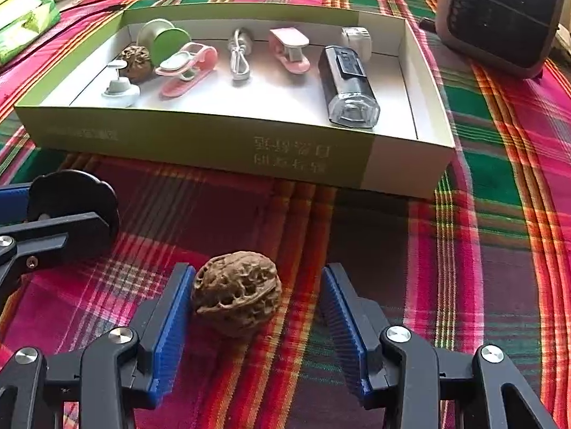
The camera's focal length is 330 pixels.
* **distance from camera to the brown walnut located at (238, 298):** 10.2 centimeters
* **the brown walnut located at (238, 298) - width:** 2.9 centimeters
